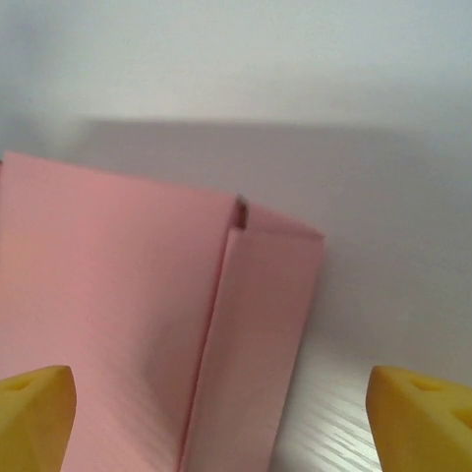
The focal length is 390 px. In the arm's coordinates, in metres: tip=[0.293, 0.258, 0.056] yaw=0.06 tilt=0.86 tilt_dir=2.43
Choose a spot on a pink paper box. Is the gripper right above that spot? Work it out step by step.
Pink paper box: pixel (170, 292)
Going straight down, the gripper lands at: (237, 377)
Gap right in the image ≈ -0.015 m
Gap up in the image ≈ 0.022 m
Image right, in the arm's axes = (cos(yaw), sin(yaw)) = (cos(0.06), sin(0.06)) = (0.998, 0.060)
Image up, in the arm's axes = (-sin(yaw), cos(yaw)) = (-0.060, 0.998)
Move = gap right · image right + gap up · image up = -0.015 · (0.998, 0.060) + 0.022 · (-0.060, 0.998) = (-0.016, 0.021) m
New position = tip + move = (0.293, 0.258) + (-0.016, 0.021) = (0.277, 0.279) m
Length of the move = √((-0.016)² + 0.021²) = 0.026 m
Lined up (within 0.02 m)? 0.026 ≥ 0.02, so no
